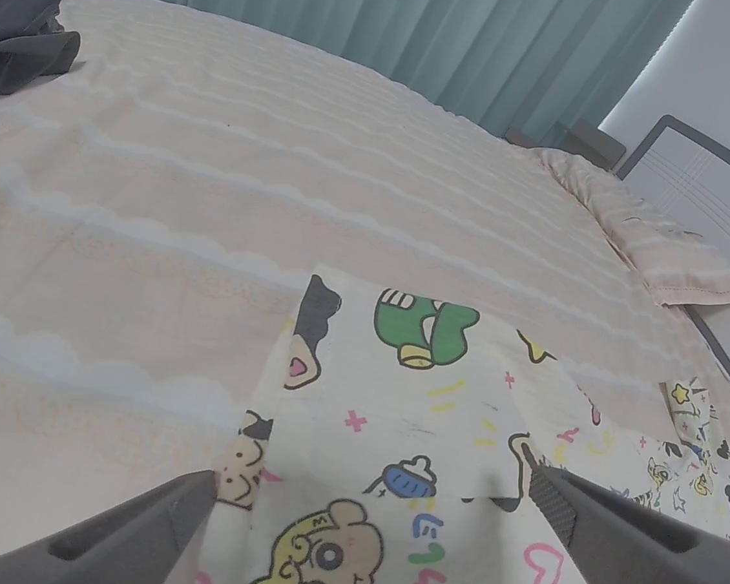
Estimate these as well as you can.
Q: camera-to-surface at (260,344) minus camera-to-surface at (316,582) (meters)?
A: Approximately 0.053m.
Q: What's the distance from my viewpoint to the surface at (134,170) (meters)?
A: About 0.171m.
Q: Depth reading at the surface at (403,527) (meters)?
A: The depth is 0.098m.
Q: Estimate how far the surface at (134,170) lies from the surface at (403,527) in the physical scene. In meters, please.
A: Estimated: 0.227m.
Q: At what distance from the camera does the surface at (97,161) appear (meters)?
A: The surface at (97,161) sits about 0.163m away.
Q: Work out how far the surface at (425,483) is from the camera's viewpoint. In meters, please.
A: The depth is 0.109m.
